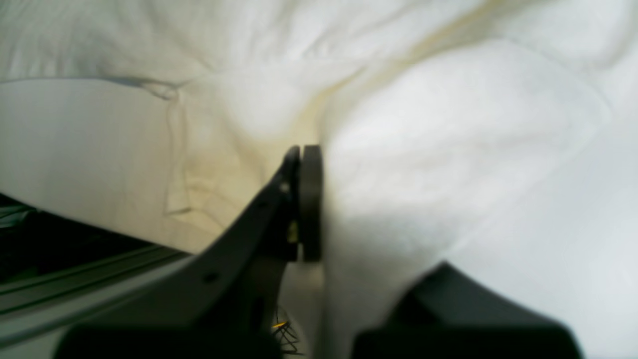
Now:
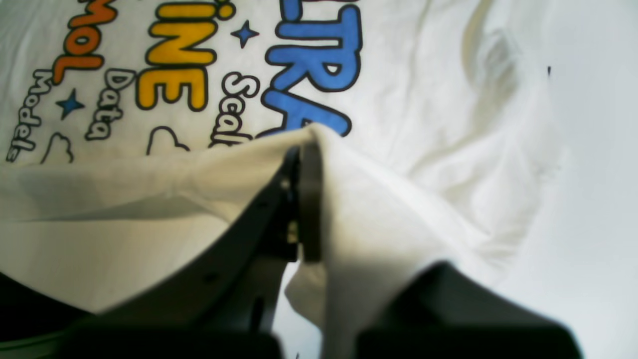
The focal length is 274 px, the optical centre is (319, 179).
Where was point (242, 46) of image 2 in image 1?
out of view
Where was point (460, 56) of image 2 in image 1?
out of view
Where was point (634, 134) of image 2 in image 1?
out of view
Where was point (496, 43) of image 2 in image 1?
out of view
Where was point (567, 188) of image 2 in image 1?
out of view
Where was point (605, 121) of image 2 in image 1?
out of view
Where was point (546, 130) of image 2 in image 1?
out of view
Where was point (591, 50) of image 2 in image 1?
out of view
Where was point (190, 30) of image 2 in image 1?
out of view
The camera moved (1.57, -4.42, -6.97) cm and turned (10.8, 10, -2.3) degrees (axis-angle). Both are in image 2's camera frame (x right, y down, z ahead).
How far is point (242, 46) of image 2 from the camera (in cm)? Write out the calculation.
Match in image 1: out of view, so can't triangulate
Estimated depth ≈ 23.4 cm
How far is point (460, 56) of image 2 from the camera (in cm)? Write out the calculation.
Match in image 1: out of view, so can't triangulate
Estimated depth ≈ 19.5 cm
